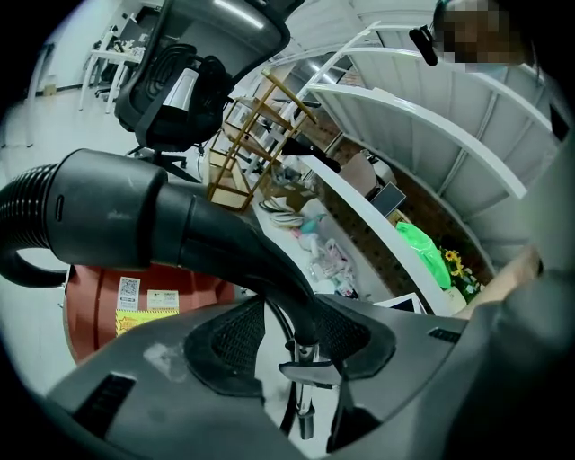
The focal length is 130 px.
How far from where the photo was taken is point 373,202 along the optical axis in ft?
1.475

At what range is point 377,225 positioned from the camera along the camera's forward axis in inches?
14.91

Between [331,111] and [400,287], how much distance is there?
138.3 cm

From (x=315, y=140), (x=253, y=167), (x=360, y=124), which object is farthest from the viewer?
(x=315, y=140)

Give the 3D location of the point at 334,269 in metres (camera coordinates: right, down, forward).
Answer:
(0.258, 0.234, 0.746)

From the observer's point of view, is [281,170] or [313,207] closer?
[281,170]

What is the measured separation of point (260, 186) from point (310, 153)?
50.7 cm

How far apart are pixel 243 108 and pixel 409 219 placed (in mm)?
2224

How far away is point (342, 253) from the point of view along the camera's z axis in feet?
2.914

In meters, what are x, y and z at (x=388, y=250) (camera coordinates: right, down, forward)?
(0.710, 0.149, 0.849)

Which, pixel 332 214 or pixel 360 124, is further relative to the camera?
pixel 332 214

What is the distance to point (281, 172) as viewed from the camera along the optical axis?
876mm

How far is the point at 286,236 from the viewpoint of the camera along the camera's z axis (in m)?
0.767

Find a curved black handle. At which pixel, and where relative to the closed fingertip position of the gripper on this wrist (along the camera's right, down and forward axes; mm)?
[179, 225], offset (-56, -55, -61)

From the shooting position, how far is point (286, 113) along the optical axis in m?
0.763

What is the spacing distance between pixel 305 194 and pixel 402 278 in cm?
92.6

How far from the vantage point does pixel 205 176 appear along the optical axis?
0.807 meters

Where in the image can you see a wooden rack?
(261, 135)

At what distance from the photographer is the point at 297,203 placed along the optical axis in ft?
3.337
